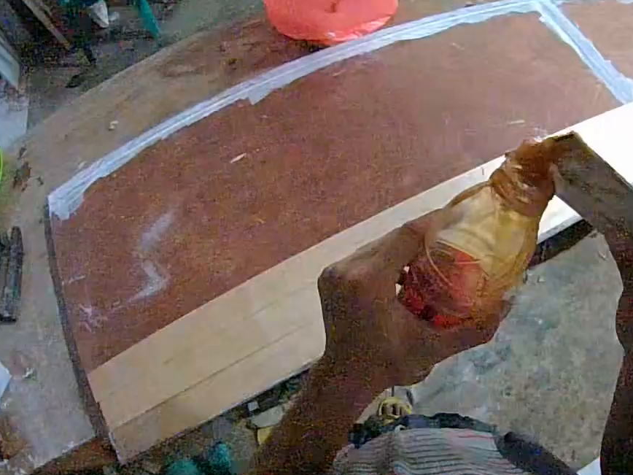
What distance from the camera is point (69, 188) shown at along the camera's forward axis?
2.455 feet

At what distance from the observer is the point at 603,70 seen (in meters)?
0.738

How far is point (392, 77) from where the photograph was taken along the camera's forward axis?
2.501 ft

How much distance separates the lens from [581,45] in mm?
769

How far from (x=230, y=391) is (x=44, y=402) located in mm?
374

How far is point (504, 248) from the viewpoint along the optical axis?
223 millimetres

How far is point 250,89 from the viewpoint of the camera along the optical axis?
0.781m

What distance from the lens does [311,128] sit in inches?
28.85

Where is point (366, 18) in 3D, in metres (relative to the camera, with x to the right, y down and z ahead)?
(0.078, -0.431, 0.803)

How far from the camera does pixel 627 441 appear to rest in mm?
268

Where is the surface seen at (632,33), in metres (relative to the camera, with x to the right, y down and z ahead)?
(0.691, -0.513, 0.778)

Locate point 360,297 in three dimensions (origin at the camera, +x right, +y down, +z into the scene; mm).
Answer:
(27, 37, 278)

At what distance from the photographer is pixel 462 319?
26.3 centimetres

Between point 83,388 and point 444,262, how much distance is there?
630 millimetres
